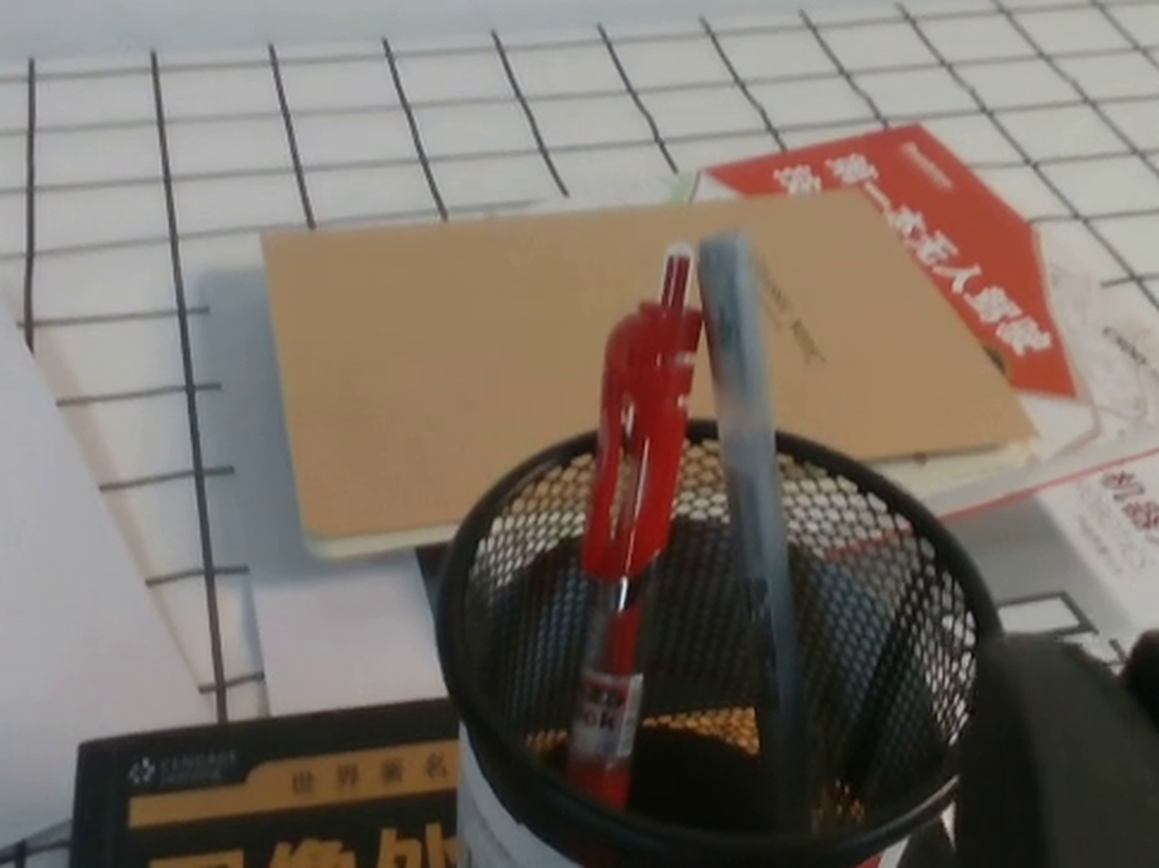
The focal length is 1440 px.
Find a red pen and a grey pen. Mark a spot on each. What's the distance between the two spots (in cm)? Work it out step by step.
Red pen: pixel (650, 346), depth ~ 24.3 cm
Grey pen: pixel (727, 258), depth ~ 24.0 cm
Offset across the image ~ 1.9 cm
Depth offset = 24.3 - 24.0 = 0.3 cm
Straight-line distance = sqrt(offset across the image**2 + depth offset**2) = sqrt(1.9**2 + 0.3**2) = 1.9 cm
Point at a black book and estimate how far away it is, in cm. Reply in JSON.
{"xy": [260, 852], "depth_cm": 30.1}
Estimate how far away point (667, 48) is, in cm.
63.8
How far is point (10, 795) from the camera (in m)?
0.341
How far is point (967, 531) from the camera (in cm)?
41.9
